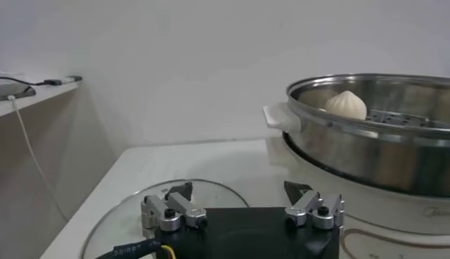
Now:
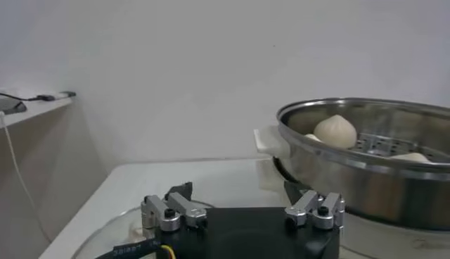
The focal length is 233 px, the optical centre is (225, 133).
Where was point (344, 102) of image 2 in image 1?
[354, 78]
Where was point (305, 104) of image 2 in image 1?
[315, 81]
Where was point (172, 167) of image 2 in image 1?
[180, 149]
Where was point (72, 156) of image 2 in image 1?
[81, 140]
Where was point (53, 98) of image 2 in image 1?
[60, 83]
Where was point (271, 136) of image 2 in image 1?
[281, 112]
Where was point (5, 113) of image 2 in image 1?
[16, 97]
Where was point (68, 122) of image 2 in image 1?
[76, 106]
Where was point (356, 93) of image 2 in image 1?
[365, 71]
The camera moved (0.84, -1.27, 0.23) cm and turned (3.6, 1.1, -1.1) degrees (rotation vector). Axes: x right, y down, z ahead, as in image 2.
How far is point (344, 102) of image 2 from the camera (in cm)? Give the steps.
In image 1: (354, 78)
Lens distortion: small
With the camera's turn undone = (354, 78) rotated by (-3.6, -1.1, 1.1) degrees = (348, 96)
Shift in y = 96 − 102 = -6 px, too small to triangulate
Depth by eye ≈ 46.1 cm
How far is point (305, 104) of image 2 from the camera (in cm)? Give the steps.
In image 1: (315, 81)
Lens distortion: small
With the camera's turn undone = (315, 81) rotated by (-3.6, -1.1, 1.1) degrees = (310, 98)
Shift in y = 98 − 104 = -6 px, too small to triangulate
Depth by eye ≈ 44.9 cm
